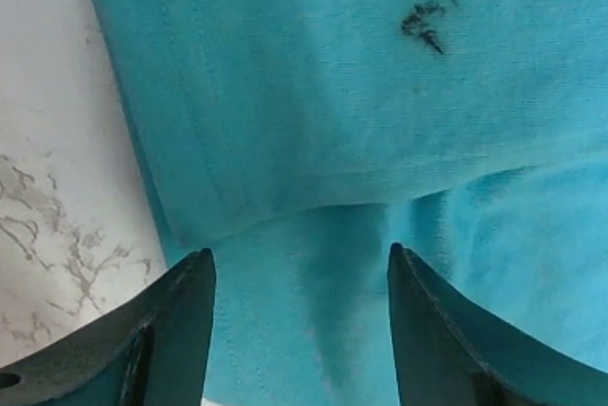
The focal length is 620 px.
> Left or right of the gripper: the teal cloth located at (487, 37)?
right
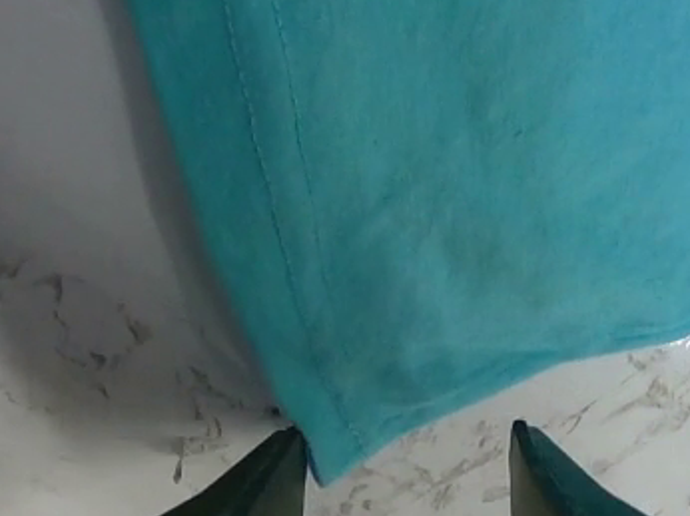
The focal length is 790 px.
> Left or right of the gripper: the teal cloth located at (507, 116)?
right
